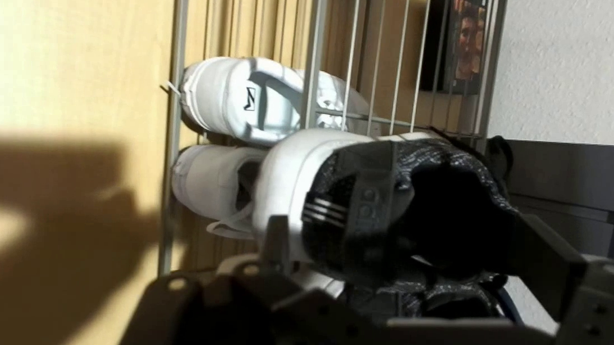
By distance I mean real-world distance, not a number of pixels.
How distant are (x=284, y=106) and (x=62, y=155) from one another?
21.1 centimetres

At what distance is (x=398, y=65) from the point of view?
2.339ft

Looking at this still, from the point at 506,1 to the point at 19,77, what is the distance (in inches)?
20.54

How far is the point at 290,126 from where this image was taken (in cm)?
42.9

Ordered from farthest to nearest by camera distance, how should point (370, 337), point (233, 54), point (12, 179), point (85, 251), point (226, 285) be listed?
1. point (233, 54)
2. point (85, 251)
3. point (12, 179)
4. point (226, 285)
5. point (370, 337)

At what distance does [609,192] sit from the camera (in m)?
0.579

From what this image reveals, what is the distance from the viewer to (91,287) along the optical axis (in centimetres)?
42.6

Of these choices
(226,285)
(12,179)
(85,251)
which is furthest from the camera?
(85,251)

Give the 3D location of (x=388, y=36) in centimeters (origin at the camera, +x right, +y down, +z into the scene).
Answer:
(13.7, -22.9, 69.6)

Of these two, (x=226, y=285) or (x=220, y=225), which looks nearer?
(x=226, y=285)

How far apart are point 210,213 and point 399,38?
487 mm

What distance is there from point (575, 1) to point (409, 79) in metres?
0.381

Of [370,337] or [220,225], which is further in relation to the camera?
[220,225]

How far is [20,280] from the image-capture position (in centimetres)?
38.2

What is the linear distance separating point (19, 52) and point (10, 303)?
22.2 cm

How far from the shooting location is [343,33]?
0.623 metres

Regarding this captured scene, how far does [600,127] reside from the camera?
775 mm

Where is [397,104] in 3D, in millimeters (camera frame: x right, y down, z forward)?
(165, -124, 748)

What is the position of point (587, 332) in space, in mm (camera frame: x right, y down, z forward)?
(57, 32, 81)

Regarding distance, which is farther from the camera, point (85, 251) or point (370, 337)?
point (85, 251)

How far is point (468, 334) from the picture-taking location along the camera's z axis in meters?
0.090

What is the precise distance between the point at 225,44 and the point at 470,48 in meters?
0.549

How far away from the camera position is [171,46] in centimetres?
44.5
